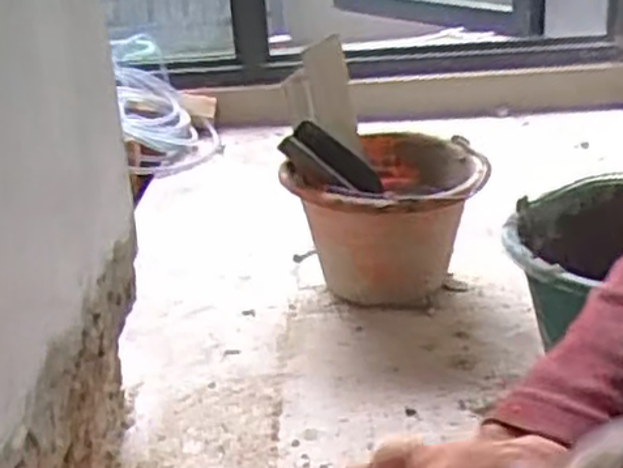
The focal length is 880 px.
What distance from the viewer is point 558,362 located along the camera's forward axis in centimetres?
34.9

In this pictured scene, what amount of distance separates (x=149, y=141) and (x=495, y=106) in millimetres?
706

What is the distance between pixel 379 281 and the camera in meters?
1.020

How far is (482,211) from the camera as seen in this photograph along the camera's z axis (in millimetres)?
1382

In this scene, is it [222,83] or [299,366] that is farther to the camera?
[222,83]

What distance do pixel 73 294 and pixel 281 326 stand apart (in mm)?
396

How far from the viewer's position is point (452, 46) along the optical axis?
172.0 centimetres

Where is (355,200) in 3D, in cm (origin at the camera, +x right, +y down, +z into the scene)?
(4.7, -3.5, 93.5)

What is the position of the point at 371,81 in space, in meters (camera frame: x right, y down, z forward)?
(0.110, -0.280, 1.624)

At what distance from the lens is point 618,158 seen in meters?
1.534

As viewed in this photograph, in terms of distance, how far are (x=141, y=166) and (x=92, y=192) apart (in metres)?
0.756

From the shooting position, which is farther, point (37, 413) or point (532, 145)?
point (532, 145)

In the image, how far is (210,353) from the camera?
939 mm

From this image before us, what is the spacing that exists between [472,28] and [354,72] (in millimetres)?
348

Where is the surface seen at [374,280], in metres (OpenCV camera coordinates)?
(0.072, 0.053, 1.016)

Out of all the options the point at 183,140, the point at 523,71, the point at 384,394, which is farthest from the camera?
the point at 523,71

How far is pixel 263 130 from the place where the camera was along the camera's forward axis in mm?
1625

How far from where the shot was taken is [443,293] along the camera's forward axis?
1064mm

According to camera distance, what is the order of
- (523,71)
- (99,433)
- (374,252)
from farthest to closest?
(523,71), (374,252), (99,433)

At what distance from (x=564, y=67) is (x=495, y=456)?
1601 mm

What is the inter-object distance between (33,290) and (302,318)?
0.502 m

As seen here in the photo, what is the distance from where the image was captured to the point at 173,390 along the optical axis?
895 millimetres
